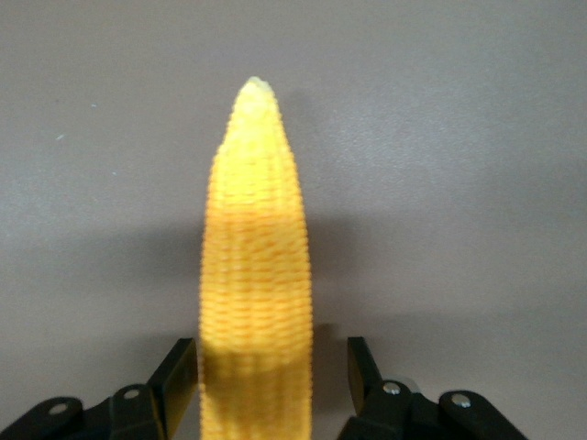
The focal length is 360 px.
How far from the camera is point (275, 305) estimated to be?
135 millimetres

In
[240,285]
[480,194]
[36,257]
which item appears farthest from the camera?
[36,257]

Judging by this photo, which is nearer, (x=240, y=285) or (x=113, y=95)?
(x=240, y=285)

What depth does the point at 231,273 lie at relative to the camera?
0.136m

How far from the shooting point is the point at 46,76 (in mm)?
176

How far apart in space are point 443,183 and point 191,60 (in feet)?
0.435

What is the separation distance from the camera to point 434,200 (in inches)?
6.47

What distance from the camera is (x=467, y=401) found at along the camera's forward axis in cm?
10.1

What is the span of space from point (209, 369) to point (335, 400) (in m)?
0.071

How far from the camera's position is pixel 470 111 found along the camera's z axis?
160mm

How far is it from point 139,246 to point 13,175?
76 millimetres

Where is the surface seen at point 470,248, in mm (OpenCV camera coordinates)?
(82, 13, 165)

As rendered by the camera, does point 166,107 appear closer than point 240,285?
No

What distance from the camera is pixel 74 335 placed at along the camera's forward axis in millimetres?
185

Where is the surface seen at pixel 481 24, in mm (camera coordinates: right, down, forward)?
(83, -88, 157)

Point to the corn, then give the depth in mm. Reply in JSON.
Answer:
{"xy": [258, 258], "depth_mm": 135}

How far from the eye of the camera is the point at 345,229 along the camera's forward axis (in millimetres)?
169

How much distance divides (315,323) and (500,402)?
9.6 cm
